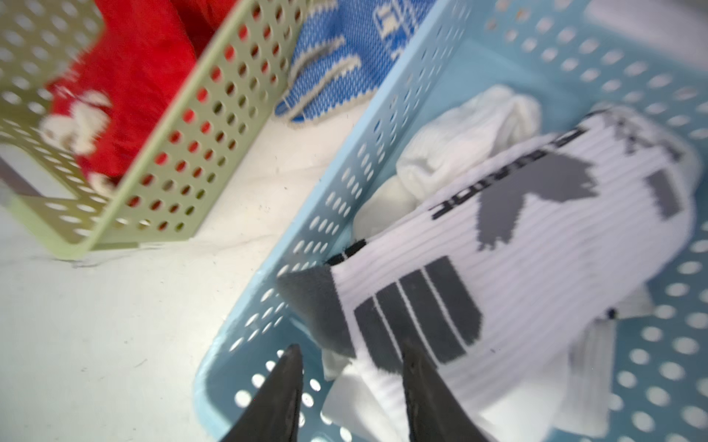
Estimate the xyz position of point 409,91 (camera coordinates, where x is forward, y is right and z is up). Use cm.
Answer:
(15.1, 3.6, 7.0)

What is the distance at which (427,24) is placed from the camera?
122 mm

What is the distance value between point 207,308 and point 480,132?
236 mm

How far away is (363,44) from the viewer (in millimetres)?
213

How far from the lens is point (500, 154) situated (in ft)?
0.432

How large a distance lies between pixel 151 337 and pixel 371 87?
0.274m

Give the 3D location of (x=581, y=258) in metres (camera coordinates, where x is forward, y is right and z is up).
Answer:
(0.115, 0.107, -0.018)

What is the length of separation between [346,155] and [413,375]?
0.088 m

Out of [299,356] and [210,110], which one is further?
[210,110]

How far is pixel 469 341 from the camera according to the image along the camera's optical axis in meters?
0.108

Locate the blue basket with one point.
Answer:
[329, 214]

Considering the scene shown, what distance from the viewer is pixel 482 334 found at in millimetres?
108

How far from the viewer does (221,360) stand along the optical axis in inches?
4.99

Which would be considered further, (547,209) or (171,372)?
(171,372)

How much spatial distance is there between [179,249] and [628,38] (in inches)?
13.52

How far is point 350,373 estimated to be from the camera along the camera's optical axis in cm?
14.4

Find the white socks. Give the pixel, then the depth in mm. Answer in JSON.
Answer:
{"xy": [536, 249], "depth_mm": 115}

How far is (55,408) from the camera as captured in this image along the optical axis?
8.59 inches

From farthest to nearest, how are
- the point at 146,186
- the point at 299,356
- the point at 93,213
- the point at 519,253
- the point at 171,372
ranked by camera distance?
1. the point at 171,372
2. the point at 93,213
3. the point at 146,186
4. the point at 519,253
5. the point at 299,356
